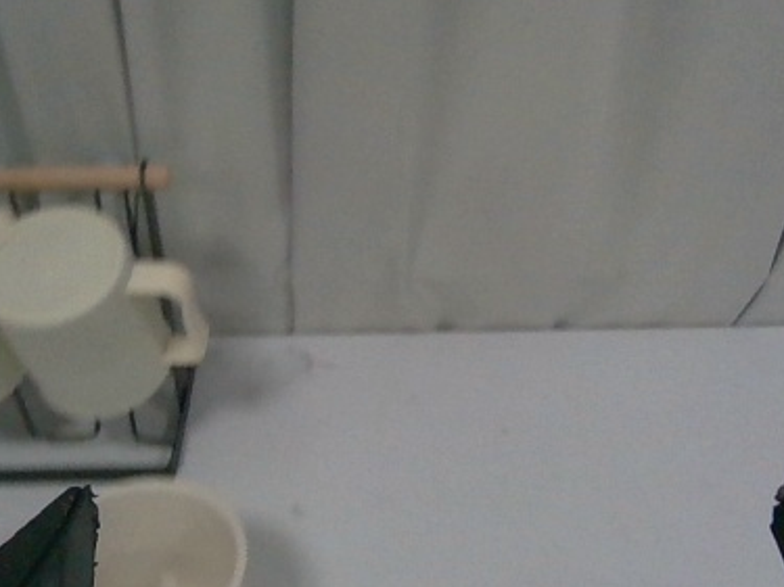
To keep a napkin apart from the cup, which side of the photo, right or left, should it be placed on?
right
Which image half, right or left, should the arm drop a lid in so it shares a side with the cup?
left
